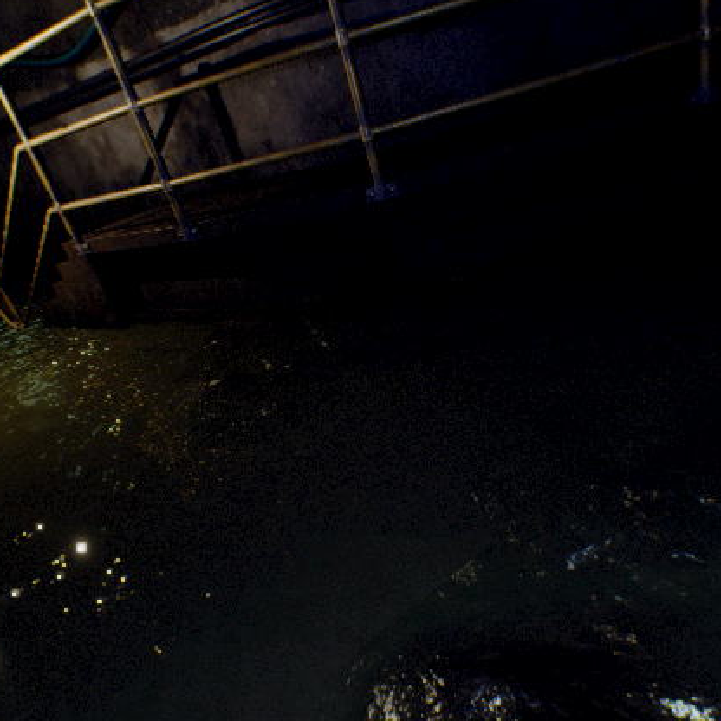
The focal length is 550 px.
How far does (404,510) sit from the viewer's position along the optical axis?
217cm

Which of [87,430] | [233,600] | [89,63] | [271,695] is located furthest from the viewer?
[89,63]

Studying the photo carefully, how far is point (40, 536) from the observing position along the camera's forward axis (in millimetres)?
2689

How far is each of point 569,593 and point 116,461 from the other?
251cm

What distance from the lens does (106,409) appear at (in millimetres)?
3800

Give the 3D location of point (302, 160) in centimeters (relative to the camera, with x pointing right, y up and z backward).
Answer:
(-47, 163, -447)

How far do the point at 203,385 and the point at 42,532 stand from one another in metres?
1.31

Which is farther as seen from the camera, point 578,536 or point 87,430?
point 87,430

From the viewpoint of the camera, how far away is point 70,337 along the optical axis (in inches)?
202

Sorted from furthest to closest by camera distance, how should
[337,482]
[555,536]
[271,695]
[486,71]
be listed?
[486,71] → [337,482] → [555,536] → [271,695]

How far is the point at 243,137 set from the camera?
4.67 metres

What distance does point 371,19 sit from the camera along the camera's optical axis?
3.85 m

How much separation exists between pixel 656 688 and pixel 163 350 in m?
3.82

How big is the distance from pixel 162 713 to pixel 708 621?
1.55 meters

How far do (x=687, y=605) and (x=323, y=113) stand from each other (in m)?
3.96

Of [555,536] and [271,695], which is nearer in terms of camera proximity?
[271,695]

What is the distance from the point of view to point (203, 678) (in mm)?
1762

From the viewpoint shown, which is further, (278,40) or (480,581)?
(278,40)

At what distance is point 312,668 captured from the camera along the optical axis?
1.69 meters

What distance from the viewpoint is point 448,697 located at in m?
1.23

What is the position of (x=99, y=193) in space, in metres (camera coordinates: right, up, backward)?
(-2.89, 1.86, -6.14)

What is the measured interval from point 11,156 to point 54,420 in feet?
14.8

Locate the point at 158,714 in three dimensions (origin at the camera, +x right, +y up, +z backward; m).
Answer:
(-0.61, -1.06, -1.69)
